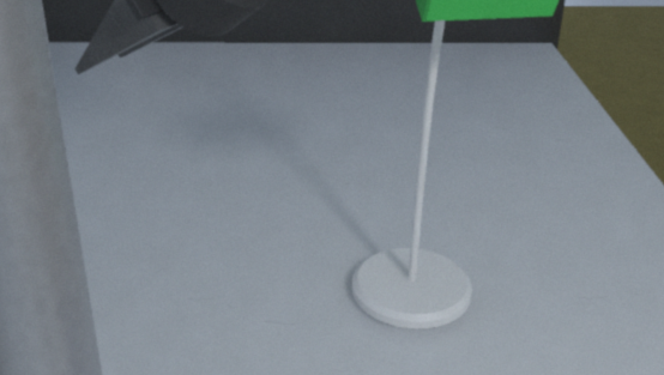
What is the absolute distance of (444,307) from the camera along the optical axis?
0.746m

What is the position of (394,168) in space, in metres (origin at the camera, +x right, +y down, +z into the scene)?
(0.081, -0.025, 1.017)

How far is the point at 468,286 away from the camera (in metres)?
0.775

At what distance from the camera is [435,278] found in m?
0.784

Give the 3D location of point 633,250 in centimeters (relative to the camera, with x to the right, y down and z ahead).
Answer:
(32.5, 6.8, 86.3)

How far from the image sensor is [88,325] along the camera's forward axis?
0.301m

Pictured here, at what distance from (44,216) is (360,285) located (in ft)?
1.736

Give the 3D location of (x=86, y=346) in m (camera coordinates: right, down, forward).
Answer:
(-0.093, 0.061, 0.302)

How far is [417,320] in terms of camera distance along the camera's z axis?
735mm

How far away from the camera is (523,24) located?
1.413 m

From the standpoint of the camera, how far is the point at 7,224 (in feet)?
0.847

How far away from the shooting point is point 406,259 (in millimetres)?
812

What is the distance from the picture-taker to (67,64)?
4.315ft
